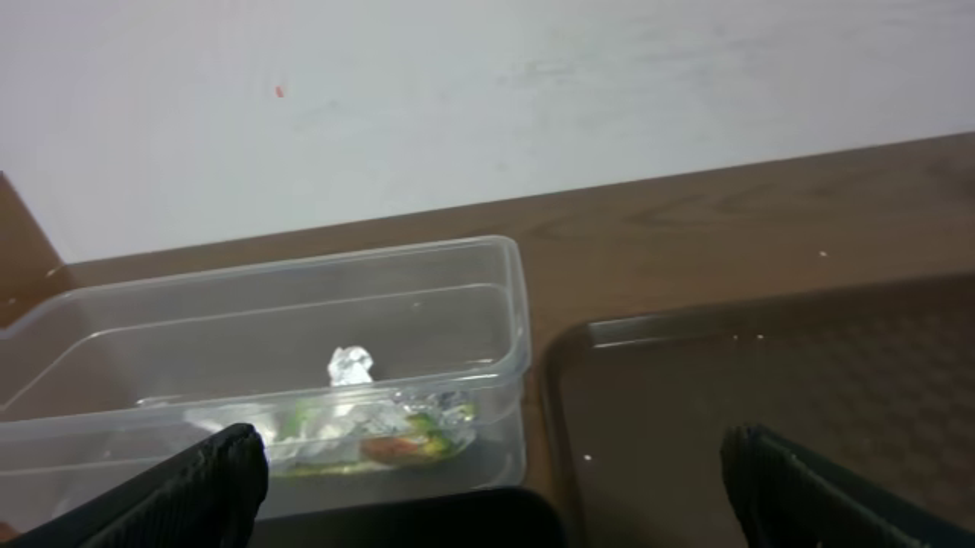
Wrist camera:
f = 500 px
L/R of the brown tray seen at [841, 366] w.r.t. gripper: Right.
fingers to the brown tray forward along the gripper's axis: 185 mm.
